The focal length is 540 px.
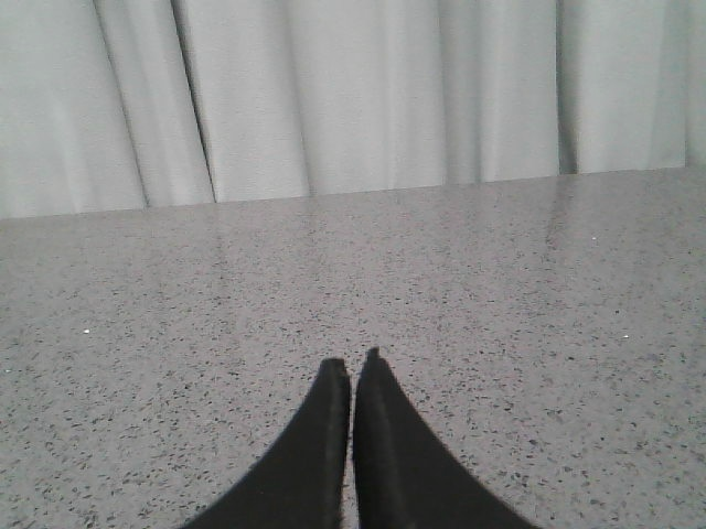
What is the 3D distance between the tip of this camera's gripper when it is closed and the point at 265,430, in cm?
15.0

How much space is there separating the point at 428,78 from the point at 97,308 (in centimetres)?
38.6

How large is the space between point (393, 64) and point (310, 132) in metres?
0.119

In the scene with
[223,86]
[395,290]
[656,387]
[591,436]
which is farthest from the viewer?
[223,86]

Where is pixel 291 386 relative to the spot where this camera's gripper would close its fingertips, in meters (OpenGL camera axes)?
(-0.032, -0.041, -0.163)

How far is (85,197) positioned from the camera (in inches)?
23.12

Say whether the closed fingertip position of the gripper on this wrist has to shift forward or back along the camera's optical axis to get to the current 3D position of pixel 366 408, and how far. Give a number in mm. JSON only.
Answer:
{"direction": "back", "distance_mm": 24}

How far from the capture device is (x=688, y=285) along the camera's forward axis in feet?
1.186

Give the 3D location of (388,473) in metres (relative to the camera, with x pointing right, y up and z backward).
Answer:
(0.005, -0.031, -0.073)

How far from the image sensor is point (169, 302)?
37.9cm

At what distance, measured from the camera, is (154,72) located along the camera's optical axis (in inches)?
21.51

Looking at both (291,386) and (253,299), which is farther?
(253,299)

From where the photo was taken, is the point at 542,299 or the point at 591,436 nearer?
the point at 591,436

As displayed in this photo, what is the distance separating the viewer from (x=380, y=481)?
0.074 metres

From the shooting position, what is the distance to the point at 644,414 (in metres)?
0.247

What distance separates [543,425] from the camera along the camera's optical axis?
243 mm

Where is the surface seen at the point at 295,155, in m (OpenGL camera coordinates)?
(-0.064, 0.095, -0.594)

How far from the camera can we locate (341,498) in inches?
2.81

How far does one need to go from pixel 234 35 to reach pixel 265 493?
0.539 m

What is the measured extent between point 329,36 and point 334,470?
1.810 ft

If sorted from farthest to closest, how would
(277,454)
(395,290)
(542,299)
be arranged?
(395,290) → (542,299) → (277,454)

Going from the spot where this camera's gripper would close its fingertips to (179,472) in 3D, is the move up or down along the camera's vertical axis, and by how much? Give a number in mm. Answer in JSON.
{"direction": "down", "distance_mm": 63}

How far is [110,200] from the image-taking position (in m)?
0.589

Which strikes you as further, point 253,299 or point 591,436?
point 253,299

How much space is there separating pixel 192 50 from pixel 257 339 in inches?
13.76

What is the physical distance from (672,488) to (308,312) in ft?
0.703

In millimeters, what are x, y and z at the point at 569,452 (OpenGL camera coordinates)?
(90, -87, -228)
